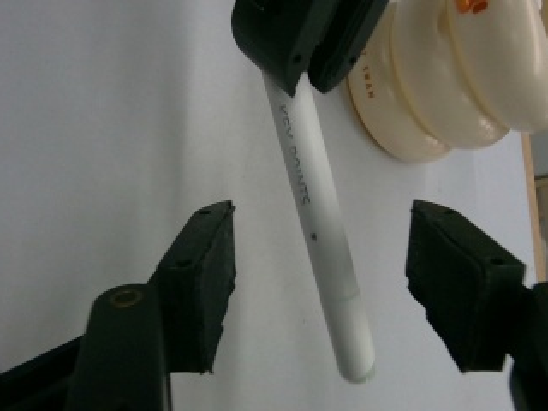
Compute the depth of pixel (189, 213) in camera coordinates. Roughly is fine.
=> around 6 in
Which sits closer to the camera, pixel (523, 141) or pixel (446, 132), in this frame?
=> pixel (446, 132)
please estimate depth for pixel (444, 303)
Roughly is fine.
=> around 3 in
